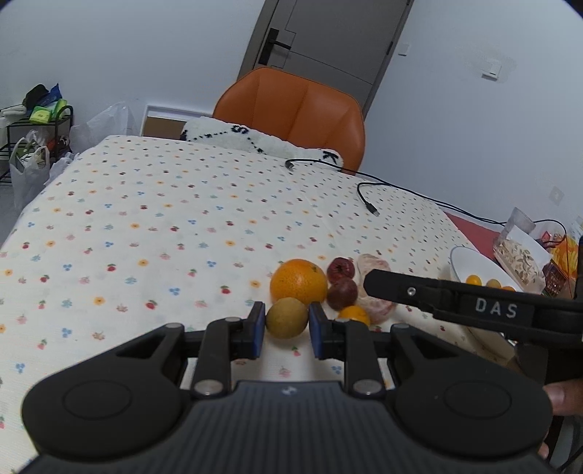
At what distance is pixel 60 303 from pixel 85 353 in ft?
0.141

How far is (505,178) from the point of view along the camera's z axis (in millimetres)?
786

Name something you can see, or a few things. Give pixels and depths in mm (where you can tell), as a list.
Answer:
- small yellow-green round fruit (287, 317): 143 mm
- small orange fruit (354, 314)
- flowered worktop (146, 226): 217 mm
- orange chair (292, 106): 798 mm

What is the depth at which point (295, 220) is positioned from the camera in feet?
1.022

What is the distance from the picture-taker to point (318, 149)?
2.544 feet

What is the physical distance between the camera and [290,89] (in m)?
0.779

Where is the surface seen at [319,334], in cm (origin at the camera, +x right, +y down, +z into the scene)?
(1.2, 3.7, 10.8)

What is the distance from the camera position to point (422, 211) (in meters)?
0.516

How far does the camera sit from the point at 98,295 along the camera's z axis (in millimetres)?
148

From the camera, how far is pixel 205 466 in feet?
0.114

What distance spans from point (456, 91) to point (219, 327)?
144.5 cm

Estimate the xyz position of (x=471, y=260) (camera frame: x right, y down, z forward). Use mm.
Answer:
(272, 25, 337)

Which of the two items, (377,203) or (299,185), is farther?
(377,203)

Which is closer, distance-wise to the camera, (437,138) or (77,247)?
(77,247)

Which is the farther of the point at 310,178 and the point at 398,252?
the point at 310,178

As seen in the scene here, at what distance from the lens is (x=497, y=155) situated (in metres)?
0.812

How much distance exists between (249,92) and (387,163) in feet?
3.298

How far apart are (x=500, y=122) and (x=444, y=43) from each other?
63.4 cm
